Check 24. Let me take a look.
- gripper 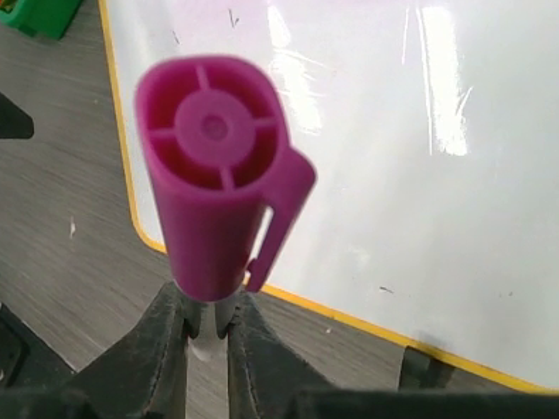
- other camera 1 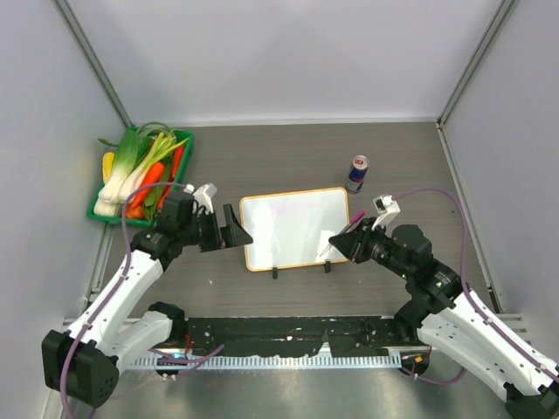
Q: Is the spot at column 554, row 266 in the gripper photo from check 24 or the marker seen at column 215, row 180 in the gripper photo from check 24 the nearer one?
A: The marker seen at column 215, row 180 in the gripper photo from check 24
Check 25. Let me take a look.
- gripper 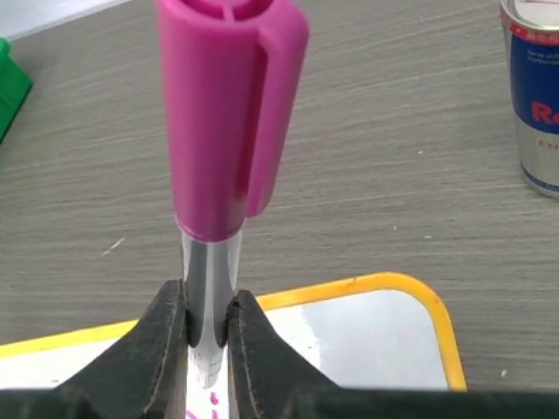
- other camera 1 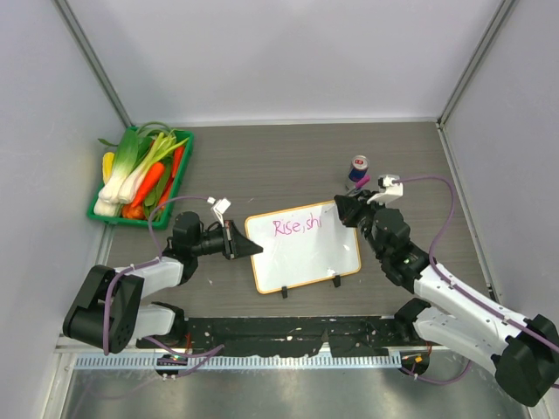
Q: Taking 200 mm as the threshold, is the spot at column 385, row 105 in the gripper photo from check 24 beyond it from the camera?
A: Yes
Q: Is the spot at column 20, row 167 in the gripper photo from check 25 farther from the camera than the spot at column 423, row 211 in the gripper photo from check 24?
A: Yes
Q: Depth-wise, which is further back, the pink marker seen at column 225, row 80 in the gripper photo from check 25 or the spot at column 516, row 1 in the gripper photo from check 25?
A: The spot at column 516, row 1 in the gripper photo from check 25
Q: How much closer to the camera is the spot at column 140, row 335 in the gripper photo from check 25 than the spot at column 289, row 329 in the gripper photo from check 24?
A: 248 mm
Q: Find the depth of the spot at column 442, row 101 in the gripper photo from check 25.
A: Approx. 400 mm
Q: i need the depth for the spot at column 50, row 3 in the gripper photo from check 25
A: Approx. 717 mm
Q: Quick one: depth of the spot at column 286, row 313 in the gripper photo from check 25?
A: Approx. 209 mm
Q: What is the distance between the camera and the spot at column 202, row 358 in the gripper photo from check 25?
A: Approx. 142 mm
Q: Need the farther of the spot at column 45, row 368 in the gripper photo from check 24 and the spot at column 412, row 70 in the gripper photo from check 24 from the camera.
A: The spot at column 45, row 368 in the gripper photo from check 24
